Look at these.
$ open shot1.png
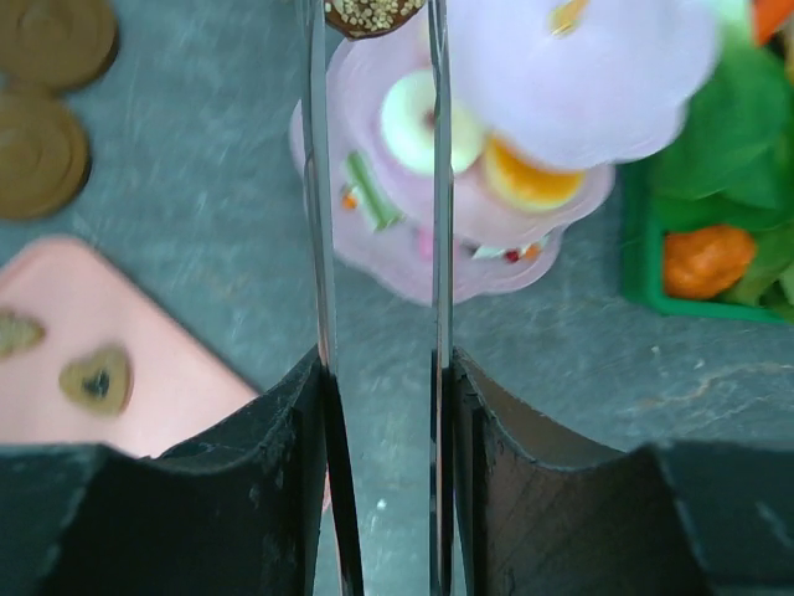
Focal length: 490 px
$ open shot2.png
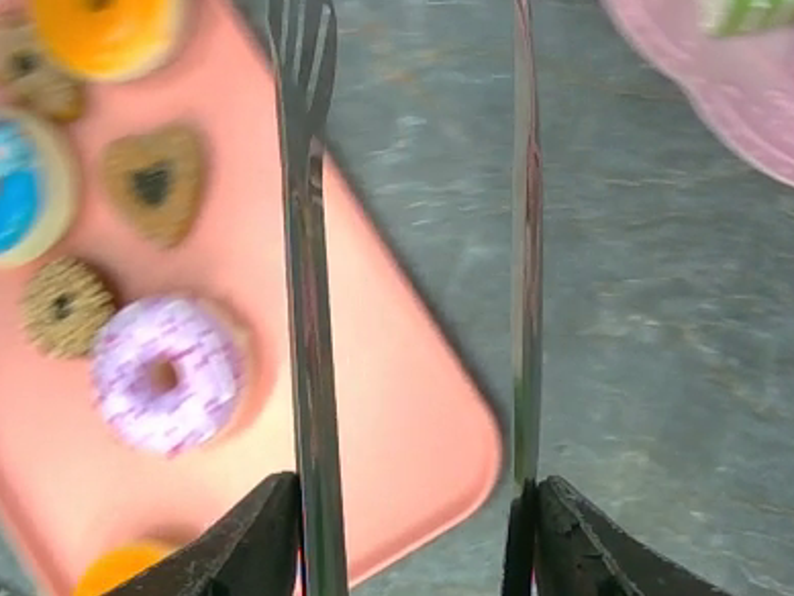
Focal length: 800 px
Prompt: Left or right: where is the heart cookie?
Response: Left.

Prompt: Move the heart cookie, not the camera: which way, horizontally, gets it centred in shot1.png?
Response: Right.

